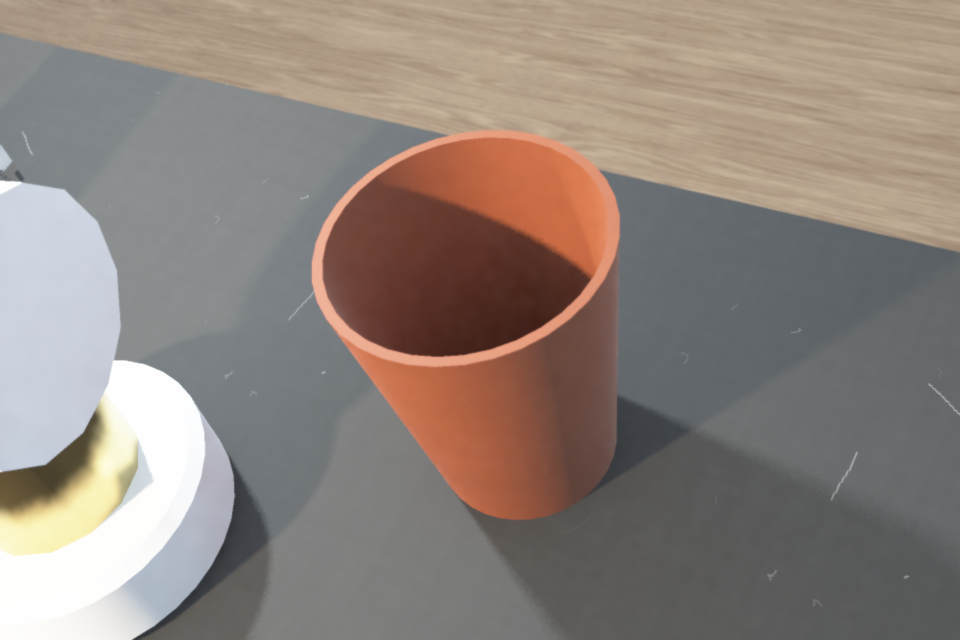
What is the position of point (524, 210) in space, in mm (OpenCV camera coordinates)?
(14, -34, 370)

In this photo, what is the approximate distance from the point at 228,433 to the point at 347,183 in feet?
0.413

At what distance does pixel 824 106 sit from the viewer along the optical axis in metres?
1.764

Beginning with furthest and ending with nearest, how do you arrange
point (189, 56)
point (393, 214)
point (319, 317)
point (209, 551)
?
point (189, 56) > point (319, 317) > point (209, 551) > point (393, 214)

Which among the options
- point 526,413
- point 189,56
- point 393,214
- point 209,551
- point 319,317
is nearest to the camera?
point 526,413

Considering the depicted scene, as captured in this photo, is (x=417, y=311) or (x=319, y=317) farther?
(x=319, y=317)

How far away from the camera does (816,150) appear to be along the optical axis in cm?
171.3

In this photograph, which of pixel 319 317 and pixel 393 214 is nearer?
pixel 393 214

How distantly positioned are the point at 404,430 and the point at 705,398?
0.104m

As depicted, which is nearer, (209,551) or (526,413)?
(526,413)

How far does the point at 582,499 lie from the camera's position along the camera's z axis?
389 mm

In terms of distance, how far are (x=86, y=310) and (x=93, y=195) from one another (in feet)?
0.702

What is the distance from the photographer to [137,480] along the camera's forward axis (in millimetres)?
386

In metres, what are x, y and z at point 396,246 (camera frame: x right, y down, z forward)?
(-0.026, -0.022, 0.370)

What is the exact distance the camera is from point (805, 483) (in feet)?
1.234

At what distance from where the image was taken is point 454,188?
1.205 ft

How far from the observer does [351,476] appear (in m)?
0.413

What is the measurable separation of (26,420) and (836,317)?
10.25 inches

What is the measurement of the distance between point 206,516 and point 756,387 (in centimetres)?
18.5

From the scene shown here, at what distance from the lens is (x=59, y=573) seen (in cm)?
37.0

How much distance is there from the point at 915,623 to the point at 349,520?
178mm

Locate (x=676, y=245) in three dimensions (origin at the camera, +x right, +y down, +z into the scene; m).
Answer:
(0.073, -0.028, 0.448)

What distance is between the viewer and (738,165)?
1726mm
